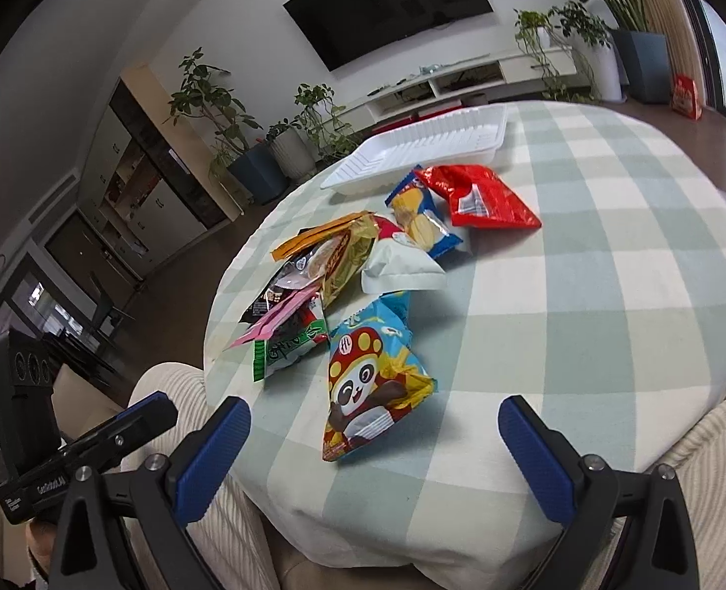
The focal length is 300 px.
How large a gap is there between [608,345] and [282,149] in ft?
8.62

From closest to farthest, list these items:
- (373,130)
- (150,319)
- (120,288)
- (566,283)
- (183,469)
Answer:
(183,469), (566,283), (373,130), (150,319), (120,288)

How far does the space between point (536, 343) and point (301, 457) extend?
0.535ft

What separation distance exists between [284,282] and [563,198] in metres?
0.28

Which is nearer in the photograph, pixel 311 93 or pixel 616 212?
pixel 616 212

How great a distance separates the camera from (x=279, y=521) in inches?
7.11

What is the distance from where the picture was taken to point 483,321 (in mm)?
179

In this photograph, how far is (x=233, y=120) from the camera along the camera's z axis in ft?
7.48

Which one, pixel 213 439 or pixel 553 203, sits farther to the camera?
pixel 553 203

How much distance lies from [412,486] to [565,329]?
12.2 cm

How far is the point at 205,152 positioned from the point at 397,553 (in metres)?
3.64

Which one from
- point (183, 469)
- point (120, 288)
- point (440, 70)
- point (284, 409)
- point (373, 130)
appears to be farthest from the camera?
point (120, 288)

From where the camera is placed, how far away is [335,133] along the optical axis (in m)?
2.09

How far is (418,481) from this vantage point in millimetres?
130

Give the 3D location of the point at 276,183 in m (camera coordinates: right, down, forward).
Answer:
(-0.813, -1.052, 2.611)

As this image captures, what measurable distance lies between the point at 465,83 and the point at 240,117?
199.1 cm

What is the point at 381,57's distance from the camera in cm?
178.5

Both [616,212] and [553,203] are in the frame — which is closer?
[616,212]

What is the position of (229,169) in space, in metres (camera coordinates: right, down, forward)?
(-1.276, -1.210, 2.518)

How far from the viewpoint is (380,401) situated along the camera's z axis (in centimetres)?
14.6

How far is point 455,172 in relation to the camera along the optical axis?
0.784 feet

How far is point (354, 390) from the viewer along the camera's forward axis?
0.536 ft

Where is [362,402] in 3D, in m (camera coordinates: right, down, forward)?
(-0.001, 0.057, 0.152)
